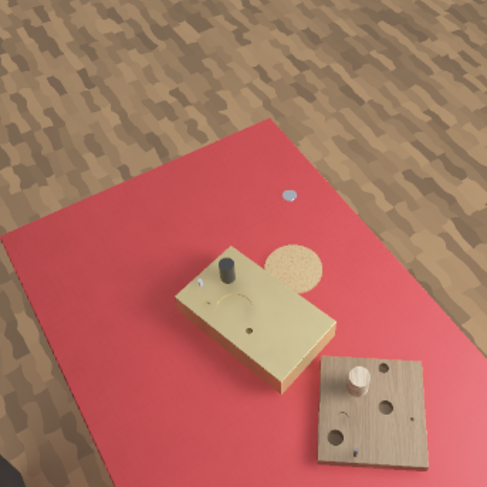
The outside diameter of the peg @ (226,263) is 2.2 cm.
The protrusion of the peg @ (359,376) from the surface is 3.4 cm.
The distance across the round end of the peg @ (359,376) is 2.8 cm.
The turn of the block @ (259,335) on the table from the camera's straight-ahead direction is 43°.
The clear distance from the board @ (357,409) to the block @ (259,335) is 0.9 cm.
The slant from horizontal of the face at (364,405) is 0°.
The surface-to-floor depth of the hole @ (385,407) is 1.2 cm.
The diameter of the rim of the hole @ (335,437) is 2.1 cm.
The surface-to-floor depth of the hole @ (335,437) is 1.5 cm.
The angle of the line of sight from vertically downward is 36°.
